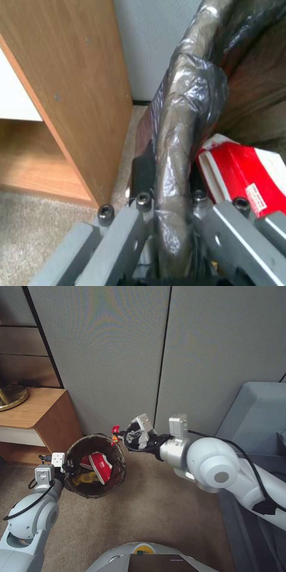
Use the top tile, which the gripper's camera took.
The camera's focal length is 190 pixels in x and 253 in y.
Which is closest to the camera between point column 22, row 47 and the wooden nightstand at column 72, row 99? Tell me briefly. Point column 22, row 47 is the nearer one.
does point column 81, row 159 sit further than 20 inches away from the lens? no
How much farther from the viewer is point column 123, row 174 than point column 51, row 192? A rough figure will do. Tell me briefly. Close to 4 inches.
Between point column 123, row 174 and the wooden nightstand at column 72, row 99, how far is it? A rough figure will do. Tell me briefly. roughly 9 inches
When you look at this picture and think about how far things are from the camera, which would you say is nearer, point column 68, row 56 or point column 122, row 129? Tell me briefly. Should be point column 68, row 56.
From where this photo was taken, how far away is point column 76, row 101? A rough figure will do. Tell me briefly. 14 inches, roughly.
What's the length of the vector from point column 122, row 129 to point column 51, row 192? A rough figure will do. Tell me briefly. Roughly 9 inches.
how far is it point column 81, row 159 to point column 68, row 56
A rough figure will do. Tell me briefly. 5 inches
